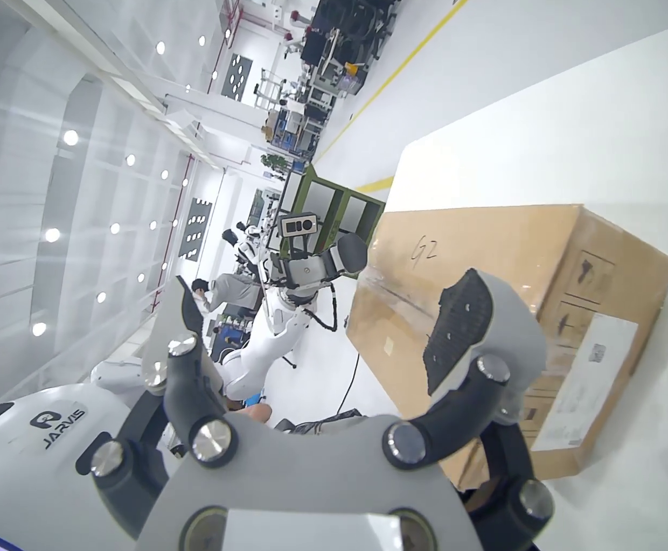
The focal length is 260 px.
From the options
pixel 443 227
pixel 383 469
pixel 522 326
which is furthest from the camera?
pixel 443 227

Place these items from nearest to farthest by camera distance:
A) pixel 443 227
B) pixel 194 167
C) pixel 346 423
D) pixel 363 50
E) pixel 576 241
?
pixel 576 241, pixel 443 227, pixel 346 423, pixel 363 50, pixel 194 167

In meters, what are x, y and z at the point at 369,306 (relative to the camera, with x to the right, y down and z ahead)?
(0.054, 0.054, 0.426)

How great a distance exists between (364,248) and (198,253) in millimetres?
7037

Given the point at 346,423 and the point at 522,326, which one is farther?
the point at 346,423

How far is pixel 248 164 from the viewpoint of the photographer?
6.385 meters

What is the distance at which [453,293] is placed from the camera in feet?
0.301

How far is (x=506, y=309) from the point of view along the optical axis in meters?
0.075

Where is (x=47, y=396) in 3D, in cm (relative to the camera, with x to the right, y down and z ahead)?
(-44.5, 19.0, 34.7)

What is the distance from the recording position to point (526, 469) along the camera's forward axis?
0.065 meters

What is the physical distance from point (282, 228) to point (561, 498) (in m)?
0.487

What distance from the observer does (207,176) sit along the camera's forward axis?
6.303 metres

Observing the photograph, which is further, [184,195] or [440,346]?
[184,195]

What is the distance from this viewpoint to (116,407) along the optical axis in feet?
1.285

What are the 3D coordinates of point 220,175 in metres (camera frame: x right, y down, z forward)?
(-2.966, -2.542, 6.336)

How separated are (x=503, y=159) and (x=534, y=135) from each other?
0.055 meters

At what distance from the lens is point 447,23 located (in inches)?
80.94

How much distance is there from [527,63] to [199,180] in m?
6.929

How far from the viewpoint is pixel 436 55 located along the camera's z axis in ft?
6.877

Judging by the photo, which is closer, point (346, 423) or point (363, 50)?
point (346, 423)

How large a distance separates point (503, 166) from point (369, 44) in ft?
15.388

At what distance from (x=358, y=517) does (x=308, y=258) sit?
362 mm

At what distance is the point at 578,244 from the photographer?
0.550 ft
